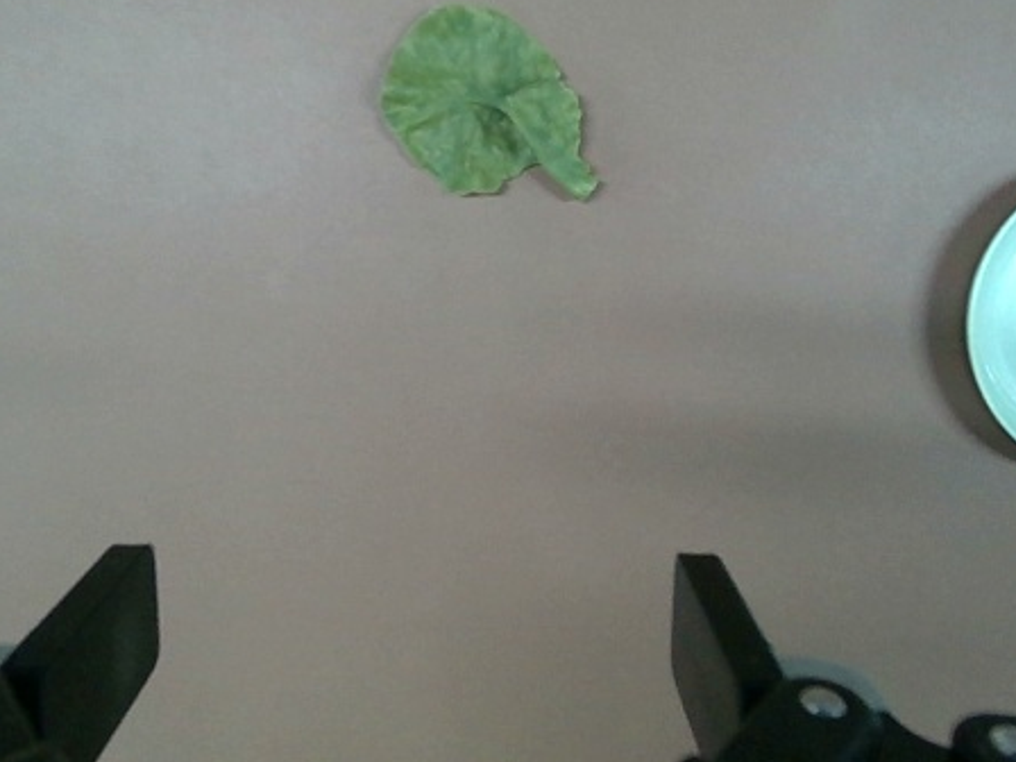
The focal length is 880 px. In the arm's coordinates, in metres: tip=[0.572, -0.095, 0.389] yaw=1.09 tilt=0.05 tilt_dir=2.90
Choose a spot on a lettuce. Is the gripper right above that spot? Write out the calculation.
Lettuce: pixel (484, 130)
Spot straight below the gripper: (464, 334)
Gap right in the picture ≈ 0.014 m
Gap up in the picture ≈ 0.128 m
Picture right, in the arm's axes = (cos(yaw), sin(yaw)) = (cos(1.09), sin(1.09)) = (0.462, 0.887)
Picture up, in the arm's axes = (-sin(yaw), cos(yaw)) = (-0.887, 0.462)
Move = gap right × picture right + gap up × picture up = 0.014 × (0.462, 0.887) + 0.128 × (-0.887, 0.462) = (-0.107, 0.072) m
Target = tip + move = (0.572, -0.095) + (-0.107, 0.072) = (0.465, -0.023) m
Length of the move = √((-0.107)² + 0.072²) = 0.129 m
Lined up (within 0.02 m)? 0.129 ≥ 0.02, so no
